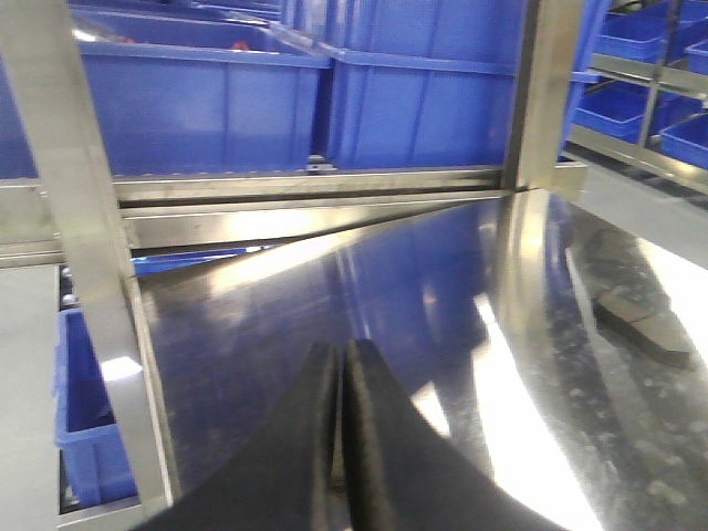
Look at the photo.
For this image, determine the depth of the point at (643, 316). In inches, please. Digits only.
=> 20.9
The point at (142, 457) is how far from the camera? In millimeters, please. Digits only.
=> 739
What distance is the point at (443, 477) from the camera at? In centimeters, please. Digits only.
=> 6.8
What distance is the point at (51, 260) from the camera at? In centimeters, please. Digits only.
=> 63.0
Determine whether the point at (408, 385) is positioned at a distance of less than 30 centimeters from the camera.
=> Nope
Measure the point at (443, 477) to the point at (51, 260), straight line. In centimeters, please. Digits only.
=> 65.9
